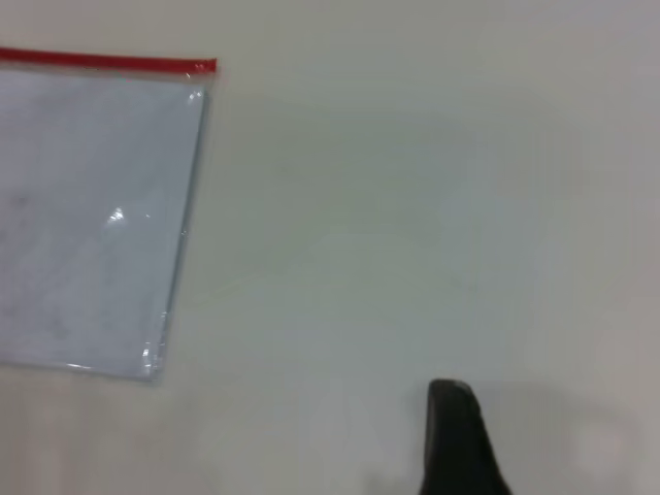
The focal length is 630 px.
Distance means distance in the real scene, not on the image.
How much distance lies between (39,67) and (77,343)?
0.718ft

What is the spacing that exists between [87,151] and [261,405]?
0.745ft

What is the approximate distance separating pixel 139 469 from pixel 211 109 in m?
0.26

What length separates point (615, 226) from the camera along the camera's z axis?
429 mm

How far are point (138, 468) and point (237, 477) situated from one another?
6.4 centimetres

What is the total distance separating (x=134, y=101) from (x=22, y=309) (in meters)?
0.17

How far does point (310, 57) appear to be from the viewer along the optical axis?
477 mm

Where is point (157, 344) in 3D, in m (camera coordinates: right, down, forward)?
(-0.113, 0.062, 0.424)

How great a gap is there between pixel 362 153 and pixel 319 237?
71 mm

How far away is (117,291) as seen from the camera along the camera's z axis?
0.43 metres

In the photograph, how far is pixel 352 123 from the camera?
18.12 inches

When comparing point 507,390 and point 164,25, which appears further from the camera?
point 164,25

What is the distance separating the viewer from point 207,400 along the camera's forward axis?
0.41 meters

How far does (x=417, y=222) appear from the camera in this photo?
43.7 cm

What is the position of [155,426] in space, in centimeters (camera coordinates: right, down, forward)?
(-11.0, 11.3, 41.0)

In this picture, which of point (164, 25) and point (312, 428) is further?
point (164, 25)

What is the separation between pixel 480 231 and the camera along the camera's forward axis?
17.05 inches

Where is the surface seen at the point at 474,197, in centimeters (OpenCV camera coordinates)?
(10.5, -3.9, 44.0)

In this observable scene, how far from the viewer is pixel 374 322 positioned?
42.0cm

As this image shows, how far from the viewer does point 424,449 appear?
1.301ft

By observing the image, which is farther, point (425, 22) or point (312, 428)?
point (425, 22)
